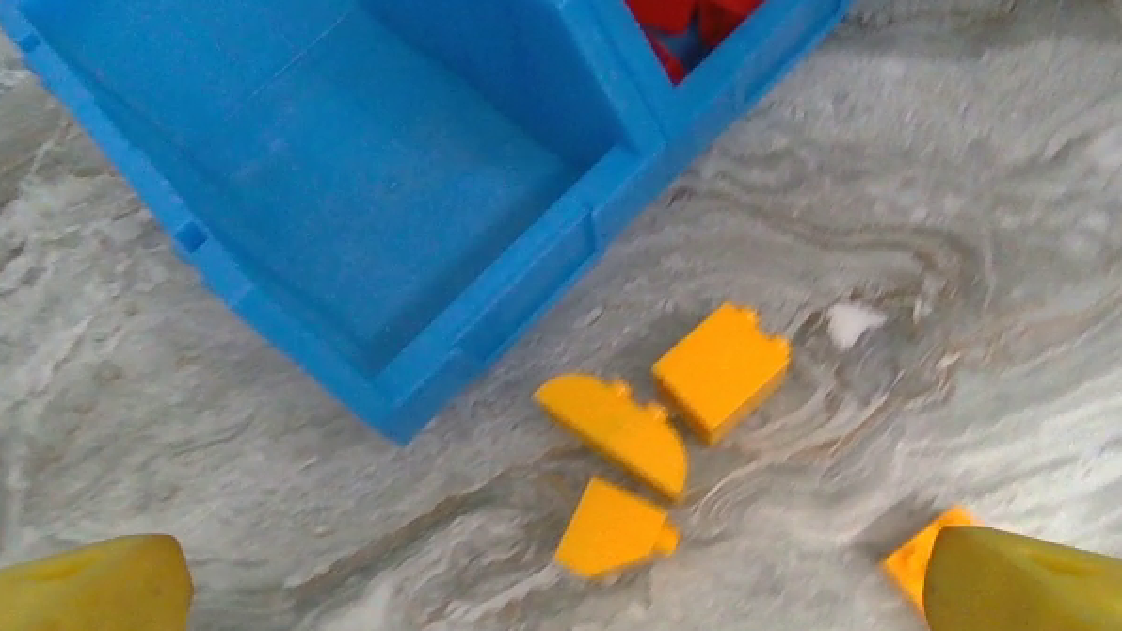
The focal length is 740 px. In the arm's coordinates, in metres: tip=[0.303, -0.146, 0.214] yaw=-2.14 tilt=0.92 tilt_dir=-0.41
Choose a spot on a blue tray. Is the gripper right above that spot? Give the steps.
Blue tray: pixel (307, 125)
Where the gripper would land: (664, 626)
Offset right in the image ≈ -0.168 m
Offset up in the image ≈ 0.240 m
Image right, in the arm's axes = (cos(yaw), sin(yaw)) = (cos(-2.14), sin(-2.14)) = (-0.539, -0.842)
Image up, in the arm's axes = (-sin(yaw), cos(yaw)) = (0.842, -0.539)
Move = offset right * image right + offset up * image up = -0.168 * (-0.539, -0.842) + 0.240 * (0.842, -0.539) = (0.293, 0.012) m
New position = tip + move = (0.303, -0.146) + (0.293, 0.012) = (0.596, -0.134) m
Length of the move = sqrt(0.293^2 + 0.012^2) = 0.293 m
Lined up (within 0.02 m)? 0.293 >= 0.02, so no
